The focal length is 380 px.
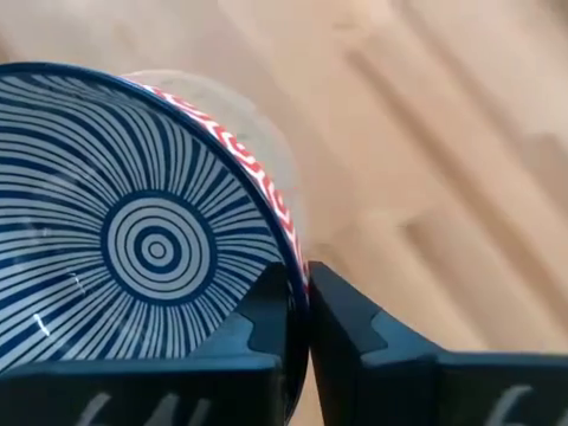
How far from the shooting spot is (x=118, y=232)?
13.5 cm

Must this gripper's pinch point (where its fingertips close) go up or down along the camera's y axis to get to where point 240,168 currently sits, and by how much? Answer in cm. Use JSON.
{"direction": "up", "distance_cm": 2.9}

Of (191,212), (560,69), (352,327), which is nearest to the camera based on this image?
(352,327)

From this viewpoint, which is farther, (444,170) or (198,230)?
(444,170)

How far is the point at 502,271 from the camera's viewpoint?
0.842ft

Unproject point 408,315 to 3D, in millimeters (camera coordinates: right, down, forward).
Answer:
(82, 68, 258)

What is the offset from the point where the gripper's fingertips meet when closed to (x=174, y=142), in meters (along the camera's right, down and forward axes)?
(-0.037, -0.040, 0.005)

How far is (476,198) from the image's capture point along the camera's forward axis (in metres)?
0.257

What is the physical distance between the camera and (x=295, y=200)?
25.9 cm

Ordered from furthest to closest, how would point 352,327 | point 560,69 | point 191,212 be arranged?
point 560,69, point 191,212, point 352,327

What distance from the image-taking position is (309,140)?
26.0 cm

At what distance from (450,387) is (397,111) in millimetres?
245

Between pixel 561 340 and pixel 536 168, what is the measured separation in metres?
0.112

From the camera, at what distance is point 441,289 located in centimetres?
25.8

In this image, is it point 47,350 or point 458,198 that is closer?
point 47,350

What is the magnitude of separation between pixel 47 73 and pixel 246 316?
3.13 inches

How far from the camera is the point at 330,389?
0.243 ft

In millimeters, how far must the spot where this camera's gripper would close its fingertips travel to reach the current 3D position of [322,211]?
153

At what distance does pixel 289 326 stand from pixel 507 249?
23.2 cm

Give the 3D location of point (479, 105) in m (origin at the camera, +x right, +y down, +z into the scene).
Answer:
(0.127, -0.070, 0.257)

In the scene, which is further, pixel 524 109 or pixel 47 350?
pixel 524 109

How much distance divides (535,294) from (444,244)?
2.59 inches

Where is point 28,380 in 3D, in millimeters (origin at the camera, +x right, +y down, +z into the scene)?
(-24, 15, 34)

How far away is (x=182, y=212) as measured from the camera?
12.9cm

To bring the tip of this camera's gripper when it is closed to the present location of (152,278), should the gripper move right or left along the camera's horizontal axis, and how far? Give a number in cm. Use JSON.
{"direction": "left", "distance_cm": 5.3}

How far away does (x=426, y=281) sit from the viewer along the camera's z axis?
10.17 inches

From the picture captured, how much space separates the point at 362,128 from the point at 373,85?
2.9 centimetres
